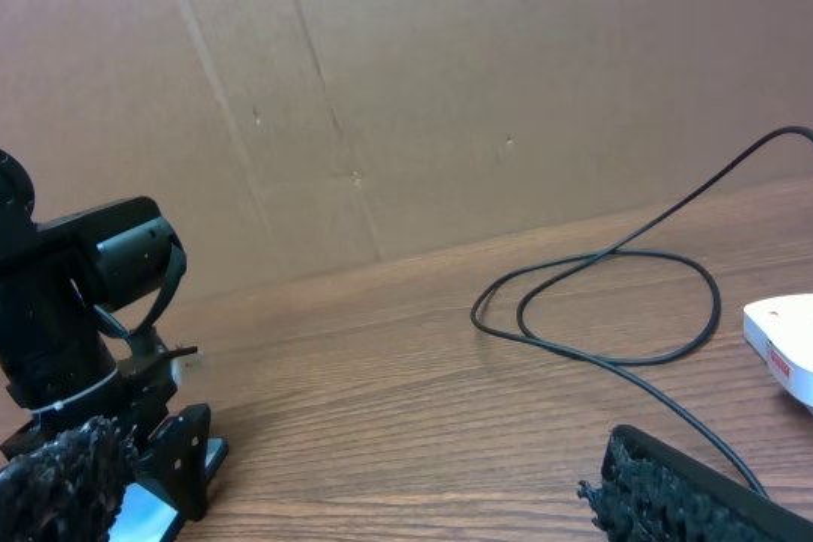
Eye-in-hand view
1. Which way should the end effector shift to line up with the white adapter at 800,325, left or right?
It's right for the white adapter at 800,325.
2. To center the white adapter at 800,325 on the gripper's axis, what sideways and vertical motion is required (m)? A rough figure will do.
Move the gripper 0.26 m right and 0.08 m down.
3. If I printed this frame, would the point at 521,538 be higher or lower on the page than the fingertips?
In the frame, the point at 521,538 appears lower than the fingertips.
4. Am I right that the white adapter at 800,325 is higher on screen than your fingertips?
Yes.
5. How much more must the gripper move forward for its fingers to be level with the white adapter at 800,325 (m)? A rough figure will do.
About 0.18 m, forward only.
